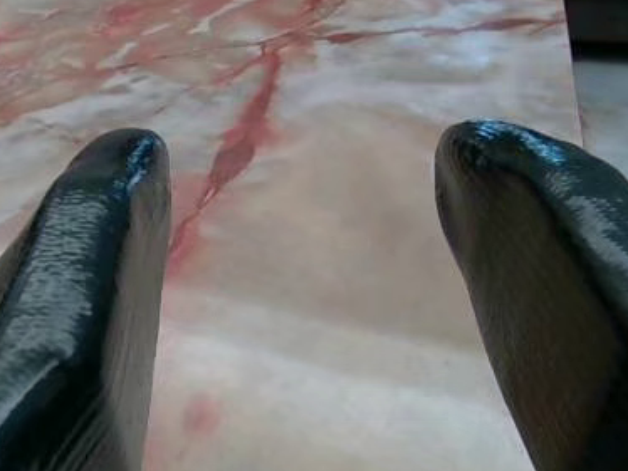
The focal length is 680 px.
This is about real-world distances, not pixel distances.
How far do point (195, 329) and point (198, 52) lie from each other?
215mm

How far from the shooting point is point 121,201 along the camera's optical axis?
0.068 meters

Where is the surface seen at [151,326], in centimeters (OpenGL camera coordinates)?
(-2.1, -1.1, -8.4)

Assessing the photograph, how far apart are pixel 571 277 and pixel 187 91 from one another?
293 millimetres

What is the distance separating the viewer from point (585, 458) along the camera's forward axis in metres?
0.070

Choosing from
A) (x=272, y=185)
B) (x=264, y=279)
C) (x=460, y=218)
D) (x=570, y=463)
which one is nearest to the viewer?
(x=570, y=463)

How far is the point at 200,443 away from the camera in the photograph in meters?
0.177

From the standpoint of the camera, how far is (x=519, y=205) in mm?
77

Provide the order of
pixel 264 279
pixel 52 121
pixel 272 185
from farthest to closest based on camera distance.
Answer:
pixel 52 121, pixel 272 185, pixel 264 279

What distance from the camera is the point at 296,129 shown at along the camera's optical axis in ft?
0.997

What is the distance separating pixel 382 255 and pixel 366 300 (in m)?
0.023

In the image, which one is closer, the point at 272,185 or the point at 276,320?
the point at 276,320

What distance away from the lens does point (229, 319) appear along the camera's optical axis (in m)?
0.211

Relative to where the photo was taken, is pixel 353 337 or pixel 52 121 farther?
pixel 52 121

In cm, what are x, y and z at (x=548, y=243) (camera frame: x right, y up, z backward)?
(2.3, -0.1, -7.1)

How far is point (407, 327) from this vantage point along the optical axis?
0.210m

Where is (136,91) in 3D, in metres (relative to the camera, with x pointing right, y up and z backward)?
(-0.091, 0.074, -0.338)

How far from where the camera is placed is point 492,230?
0.085 meters

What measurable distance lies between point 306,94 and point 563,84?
0.401 feet

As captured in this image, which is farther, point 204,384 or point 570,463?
point 204,384

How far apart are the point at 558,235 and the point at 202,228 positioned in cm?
19.0

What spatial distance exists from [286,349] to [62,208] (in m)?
0.143

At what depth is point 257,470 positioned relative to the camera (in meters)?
0.171
